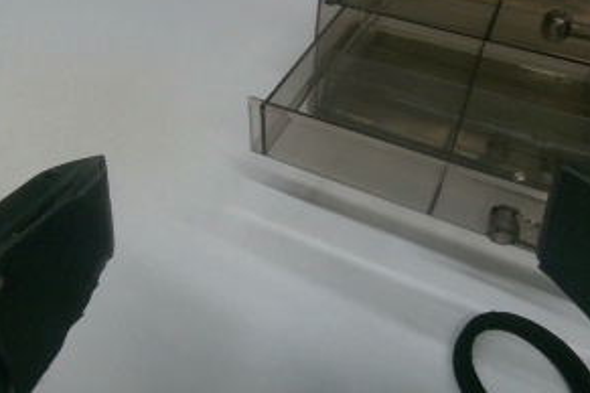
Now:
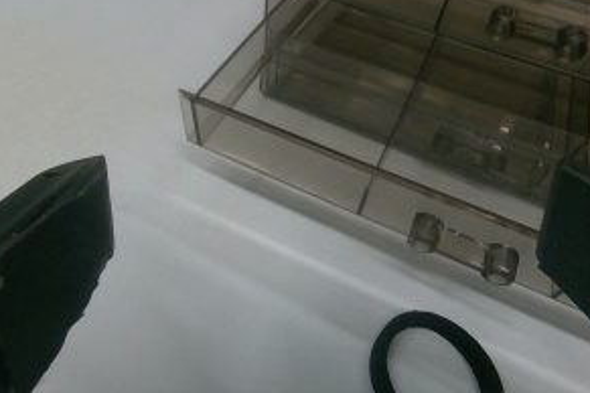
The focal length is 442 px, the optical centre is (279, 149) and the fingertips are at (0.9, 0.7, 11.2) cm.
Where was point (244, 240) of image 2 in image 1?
[308, 248]
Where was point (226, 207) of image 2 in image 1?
[287, 217]
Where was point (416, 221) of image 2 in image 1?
[493, 214]
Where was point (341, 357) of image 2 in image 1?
[420, 359]
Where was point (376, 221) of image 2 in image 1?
[448, 221]
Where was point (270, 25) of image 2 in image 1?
[321, 44]
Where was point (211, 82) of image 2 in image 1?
[279, 89]
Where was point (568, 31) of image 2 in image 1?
out of view
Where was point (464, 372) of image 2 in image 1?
[553, 375]
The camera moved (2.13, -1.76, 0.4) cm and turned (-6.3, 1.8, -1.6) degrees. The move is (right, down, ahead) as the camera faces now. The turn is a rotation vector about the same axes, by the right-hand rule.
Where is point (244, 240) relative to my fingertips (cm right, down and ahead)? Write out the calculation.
Same point in image 1: (308, 248)
Lens distortion: small
Without the rotation = (308, 248) rotated by (6.3, -1.8, 1.6) degrees = (292, 198)
Parallax in x = 292 − 244 = 48 px
Pixels from centre = 292 − 279 = 13 px
Depth = (focal length × move right − pixels from centre × move ahead) / parallax = (442 × 2.13 − 13 × 0.4) / 48 = (941.46 − 5.2) / 48 = 936.26 / 48 = 19.5 cm
Right of the camera = (x − centre x) × depth / focal length = (244 − 279) × 19.5 / 442 = -1.5 cm
Down from the camera = (y − centre y) × depth / focal length = (240 − 149) × 19.5 / 442 = 4.0 cm
From the fingertips = (right, down, depth) − fingertips = (-1.5, 4.0, 19.5) − (0.9, 0.7, 11.2) = (-2.4, 3.3, 8.3) cm
Would closing now pinch that exact spot? no
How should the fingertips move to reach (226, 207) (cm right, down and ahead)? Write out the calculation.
Same point in image 1: (287, 217)
Lens distortion: small
Without the rotation = (287, 217) rotated by (6.3, -1.8, 1.6) degrees = (272, 168)
Parallax in x = 272 − 226 = 46 px
Pixels from centre = 272 − 279 = -7 px
Depth = (focal length × move right − pixels from centre × move ahead) / parallax = (442 × 2.13 − (-7) × 0.4) / 46 = (941.46 − (-2.8)) / 46 = 944.26 / 46 = 20.5 cm
Right of the camera = (x − centre x) × depth / focal length = (226 − 279) × 20.5 / 442 = -2.5 cm
Down from the camera = (y − centre y) × depth / focal length = (207 − 149) × 20.5 / 442 = 2.7 cm
From the fingertips = (right, down, depth) − fingertips = (-2.5, 2.7, 20.5) − (0.9, 0.7, 11.2) = (-3.4, 2.0, 9.3) cm
Would closing now pinch that exact spot? no
